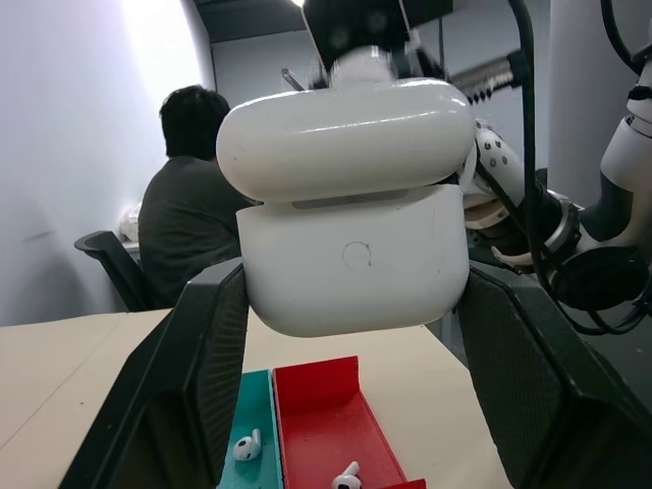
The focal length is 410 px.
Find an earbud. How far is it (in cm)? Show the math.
Position in the image: (248, 447)
Edge pixels: (235, 445), (261, 445)
Span in pixels = 261 - 235 = 26 px
Real span ≈ 2.0 cm
Depth = focal length · real span / span in pixels = 410 · 2.0 / 26 = 31.5 cm
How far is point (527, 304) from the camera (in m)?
0.070
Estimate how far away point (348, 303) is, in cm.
8.7
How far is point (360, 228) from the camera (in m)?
0.087
